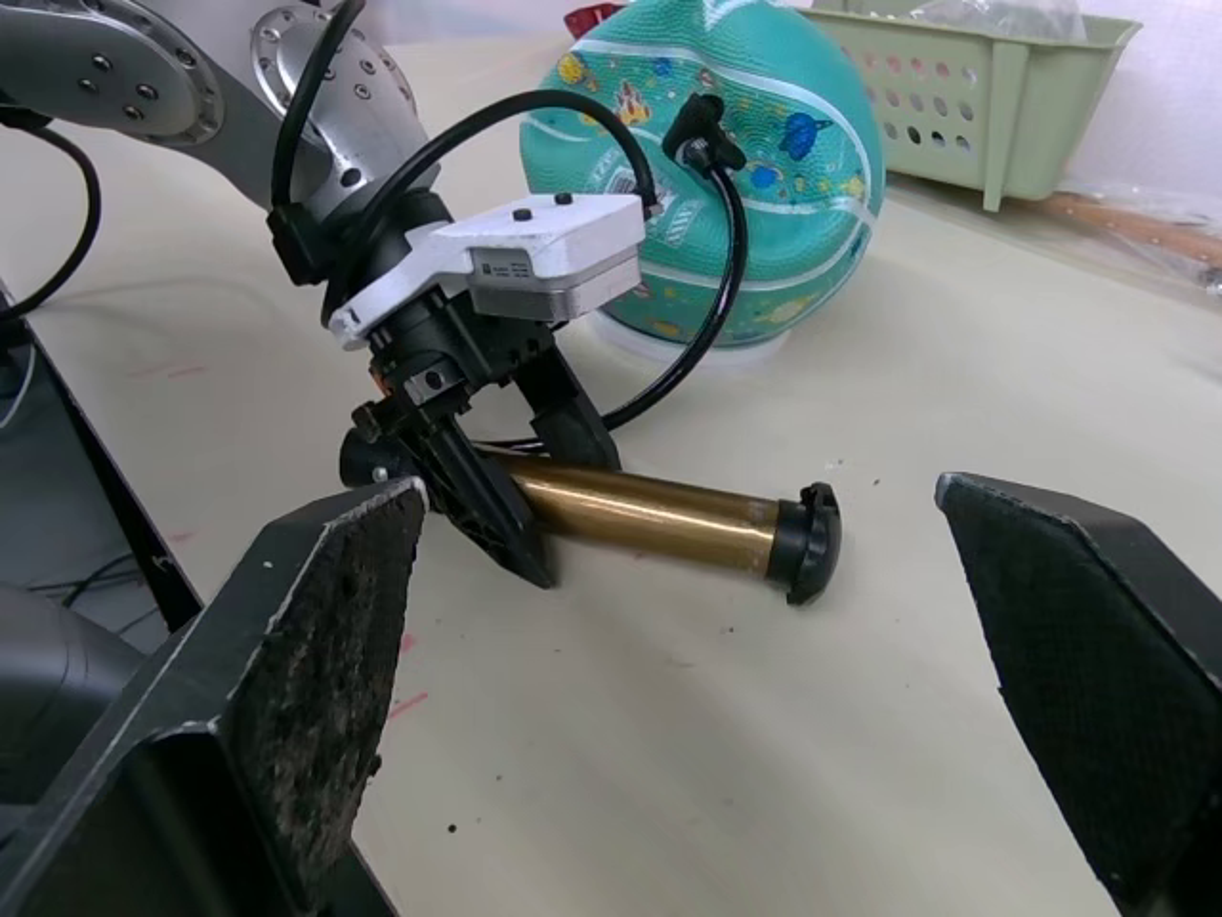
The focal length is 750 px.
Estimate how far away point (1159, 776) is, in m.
0.062
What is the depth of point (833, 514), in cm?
26.1
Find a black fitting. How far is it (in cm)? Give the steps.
Position in the image: (804, 554)
Edges: (795, 605), (817, 485)
Size in pixels = √((817 − 795)² + (605 − 485)²) = 122 px
Real size ≈ 4.3 cm
Depth = focal length × real size / size in pixels = 750 × 4.3 / 122 = 26.4 cm
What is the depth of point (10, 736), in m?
0.376
